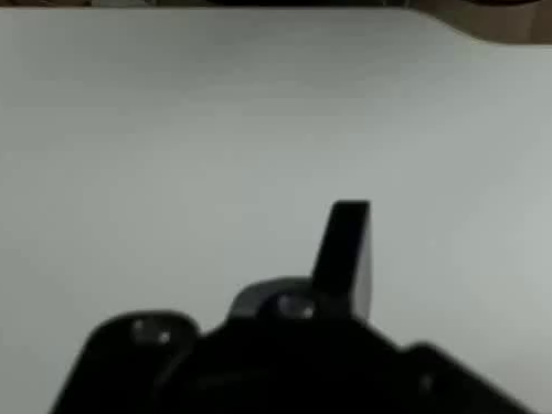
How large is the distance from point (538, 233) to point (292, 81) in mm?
251

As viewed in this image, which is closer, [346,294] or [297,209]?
[346,294]

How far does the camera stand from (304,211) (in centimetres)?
74.3

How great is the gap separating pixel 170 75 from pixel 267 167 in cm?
12.1

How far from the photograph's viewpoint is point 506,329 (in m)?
0.697

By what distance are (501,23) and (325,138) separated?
712mm

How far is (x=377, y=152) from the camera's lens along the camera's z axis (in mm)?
701

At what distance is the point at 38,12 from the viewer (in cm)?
79.6

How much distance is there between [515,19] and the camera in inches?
50.70

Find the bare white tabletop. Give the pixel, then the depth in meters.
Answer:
[502, 131], 0.653 meters

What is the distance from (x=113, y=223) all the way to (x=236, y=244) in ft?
0.418

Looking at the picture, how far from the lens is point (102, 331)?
117 mm

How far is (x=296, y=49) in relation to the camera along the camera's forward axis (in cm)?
70.5

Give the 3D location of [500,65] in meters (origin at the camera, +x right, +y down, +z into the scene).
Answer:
(0.183, -0.116, 0.640)

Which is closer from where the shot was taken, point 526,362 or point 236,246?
point 526,362

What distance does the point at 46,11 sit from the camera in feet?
2.598

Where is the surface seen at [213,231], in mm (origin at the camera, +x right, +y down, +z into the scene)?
(-55, 22, 785)

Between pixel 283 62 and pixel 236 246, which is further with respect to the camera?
pixel 236 246
